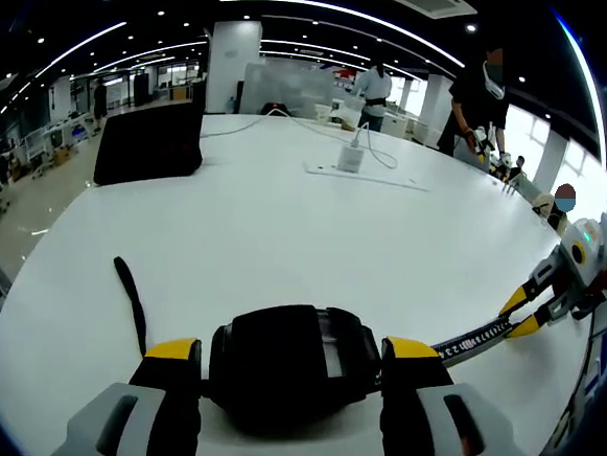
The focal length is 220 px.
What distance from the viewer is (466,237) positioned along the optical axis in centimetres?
33.6

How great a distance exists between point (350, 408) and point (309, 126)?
86.8 cm

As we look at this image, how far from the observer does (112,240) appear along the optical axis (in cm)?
20.4

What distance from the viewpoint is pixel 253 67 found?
886mm

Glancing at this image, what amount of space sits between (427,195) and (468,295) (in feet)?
0.965

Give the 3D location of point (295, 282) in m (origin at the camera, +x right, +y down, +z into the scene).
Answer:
(-0.008, 0.053, 0.208)

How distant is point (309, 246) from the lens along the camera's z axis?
0.827 feet

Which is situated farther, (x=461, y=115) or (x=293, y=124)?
(x=461, y=115)

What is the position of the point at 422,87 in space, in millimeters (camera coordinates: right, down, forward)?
(3308, -3933, 4541)

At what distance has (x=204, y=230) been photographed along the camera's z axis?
24.5 centimetres

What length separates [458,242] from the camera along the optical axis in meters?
0.319

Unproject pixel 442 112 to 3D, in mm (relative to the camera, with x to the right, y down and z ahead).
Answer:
(3622, -3052, 4332)

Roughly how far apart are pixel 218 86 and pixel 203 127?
4690mm

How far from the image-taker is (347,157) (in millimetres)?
434

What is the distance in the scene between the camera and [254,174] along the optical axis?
0.383m

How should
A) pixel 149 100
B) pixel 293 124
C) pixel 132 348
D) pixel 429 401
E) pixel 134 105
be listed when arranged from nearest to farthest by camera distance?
pixel 429 401, pixel 132 348, pixel 293 124, pixel 134 105, pixel 149 100

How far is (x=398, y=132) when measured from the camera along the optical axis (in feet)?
10.939

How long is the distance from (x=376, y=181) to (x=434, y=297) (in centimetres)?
29.5

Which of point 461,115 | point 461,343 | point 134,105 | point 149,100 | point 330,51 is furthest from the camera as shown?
point 330,51

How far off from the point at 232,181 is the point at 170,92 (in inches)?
224.97

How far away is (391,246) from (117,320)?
0.323 metres

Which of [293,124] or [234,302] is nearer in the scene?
[234,302]

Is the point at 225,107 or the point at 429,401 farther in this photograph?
the point at 225,107
